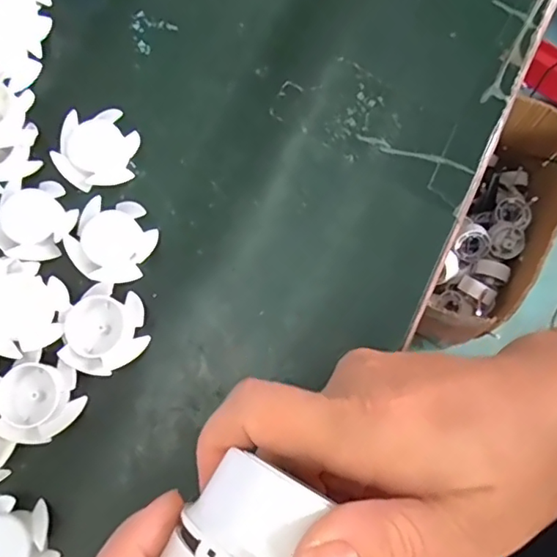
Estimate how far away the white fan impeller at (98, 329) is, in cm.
25.0
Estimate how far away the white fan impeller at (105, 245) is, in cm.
26.1
